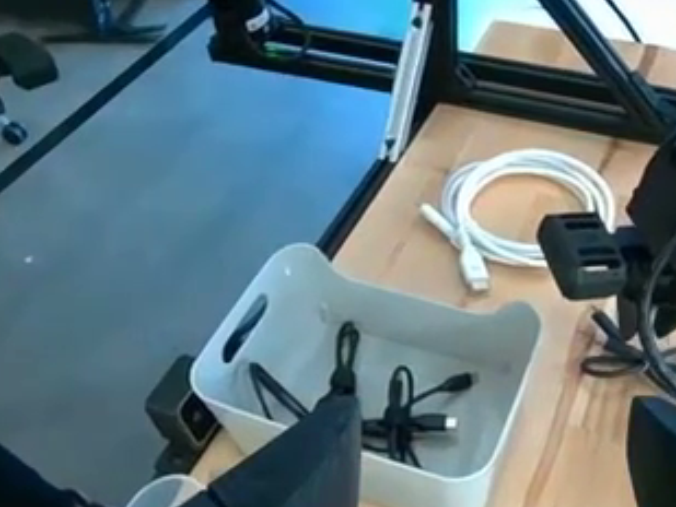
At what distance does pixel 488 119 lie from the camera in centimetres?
73.8

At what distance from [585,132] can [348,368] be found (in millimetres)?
372

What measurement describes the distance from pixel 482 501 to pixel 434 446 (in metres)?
0.058

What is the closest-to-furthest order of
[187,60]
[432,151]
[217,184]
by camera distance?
[432,151], [217,184], [187,60]

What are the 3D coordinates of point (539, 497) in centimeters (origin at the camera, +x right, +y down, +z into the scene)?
(13.1, 15.9, 44.1)

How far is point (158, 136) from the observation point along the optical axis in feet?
7.632

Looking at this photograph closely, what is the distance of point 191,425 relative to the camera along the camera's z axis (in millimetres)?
481

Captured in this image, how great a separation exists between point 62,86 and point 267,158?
0.889 metres

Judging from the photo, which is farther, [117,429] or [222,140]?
[222,140]

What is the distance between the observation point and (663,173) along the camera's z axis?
296 mm

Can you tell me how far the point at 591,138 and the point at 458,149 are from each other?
13.6 centimetres

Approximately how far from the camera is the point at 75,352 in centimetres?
172.5

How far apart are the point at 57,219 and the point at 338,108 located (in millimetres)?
882

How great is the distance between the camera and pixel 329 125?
7.369ft

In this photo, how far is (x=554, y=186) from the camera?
64.8cm

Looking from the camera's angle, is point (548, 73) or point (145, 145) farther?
point (145, 145)

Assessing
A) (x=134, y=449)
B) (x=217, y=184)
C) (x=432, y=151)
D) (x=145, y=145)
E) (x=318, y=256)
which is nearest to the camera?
(x=318, y=256)

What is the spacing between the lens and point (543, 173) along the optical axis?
2.152 feet

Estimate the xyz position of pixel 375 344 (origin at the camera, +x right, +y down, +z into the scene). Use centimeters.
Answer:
(3.0, 6.9, 53.9)

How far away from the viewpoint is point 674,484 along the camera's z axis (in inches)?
3.22

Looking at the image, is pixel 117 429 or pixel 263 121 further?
pixel 263 121

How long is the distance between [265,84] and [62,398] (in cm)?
126.8

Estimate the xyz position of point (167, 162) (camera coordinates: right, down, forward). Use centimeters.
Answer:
(-49.4, -26.5, 221.4)
